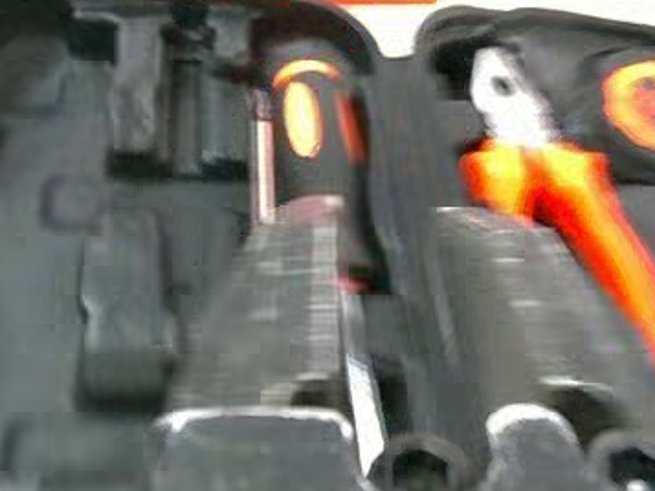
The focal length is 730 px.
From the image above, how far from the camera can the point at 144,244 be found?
7.43 inches

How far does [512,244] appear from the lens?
87 mm

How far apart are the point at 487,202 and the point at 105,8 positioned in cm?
13.6

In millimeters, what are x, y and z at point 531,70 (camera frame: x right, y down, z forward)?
(70, -61, 245)

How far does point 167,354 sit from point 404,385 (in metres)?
0.06

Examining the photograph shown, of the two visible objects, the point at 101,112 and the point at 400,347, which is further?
the point at 101,112

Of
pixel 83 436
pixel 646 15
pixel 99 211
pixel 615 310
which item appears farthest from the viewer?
pixel 646 15

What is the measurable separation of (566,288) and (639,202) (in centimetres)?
15.5

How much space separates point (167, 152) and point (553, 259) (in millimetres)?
153

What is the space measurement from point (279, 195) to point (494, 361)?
0.13m

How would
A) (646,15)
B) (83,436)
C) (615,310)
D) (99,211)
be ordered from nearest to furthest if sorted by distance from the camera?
(615,310) → (83,436) → (99,211) → (646,15)

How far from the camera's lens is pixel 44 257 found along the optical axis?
0.20 m

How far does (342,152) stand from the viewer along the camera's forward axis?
0.21 metres

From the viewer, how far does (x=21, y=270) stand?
19.4cm

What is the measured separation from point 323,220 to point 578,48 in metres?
0.19

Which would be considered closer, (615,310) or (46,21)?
(615,310)

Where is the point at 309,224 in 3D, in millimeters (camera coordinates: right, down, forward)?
(-2, -3, 91)

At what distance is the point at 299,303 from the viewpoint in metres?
0.08

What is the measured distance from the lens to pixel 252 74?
233 mm

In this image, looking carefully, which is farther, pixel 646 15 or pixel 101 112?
pixel 646 15

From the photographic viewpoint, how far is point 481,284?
84 mm

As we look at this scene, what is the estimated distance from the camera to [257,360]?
0.234 feet

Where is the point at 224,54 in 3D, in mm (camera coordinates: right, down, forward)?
(-33, -62, 229)
